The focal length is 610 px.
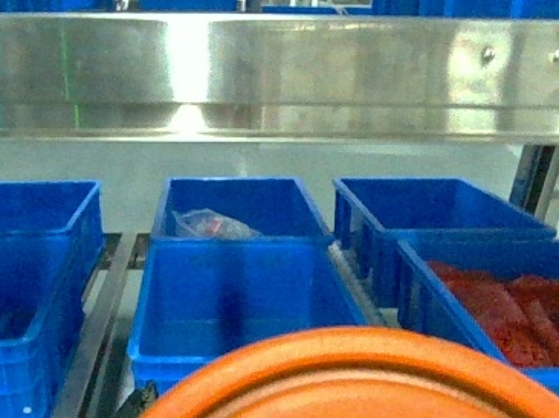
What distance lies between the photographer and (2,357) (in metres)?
0.74

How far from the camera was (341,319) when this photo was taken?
96.1 centimetres

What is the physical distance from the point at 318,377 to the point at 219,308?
1.09 m

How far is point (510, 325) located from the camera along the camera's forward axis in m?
1.03

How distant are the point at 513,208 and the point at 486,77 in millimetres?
911

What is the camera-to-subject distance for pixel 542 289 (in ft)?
3.70

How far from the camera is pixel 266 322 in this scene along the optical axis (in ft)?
3.82

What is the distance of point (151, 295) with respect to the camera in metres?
0.98

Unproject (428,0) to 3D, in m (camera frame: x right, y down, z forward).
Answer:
(0.206, -0.292, 0.922)

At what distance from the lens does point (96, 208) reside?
1.46 meters

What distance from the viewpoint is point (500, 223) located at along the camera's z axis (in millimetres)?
1422

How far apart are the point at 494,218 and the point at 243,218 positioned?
594 mm

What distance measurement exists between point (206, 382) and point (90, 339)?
1.02m

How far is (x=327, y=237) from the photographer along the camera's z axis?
1.17 meters

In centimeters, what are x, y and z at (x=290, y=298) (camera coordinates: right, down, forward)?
(2.0, 17.3, 117.6)

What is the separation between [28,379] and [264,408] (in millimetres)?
775

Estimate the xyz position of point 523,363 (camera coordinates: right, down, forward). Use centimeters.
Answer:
(36.0, 23.2, 93.4)

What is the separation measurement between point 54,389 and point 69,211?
746 mm
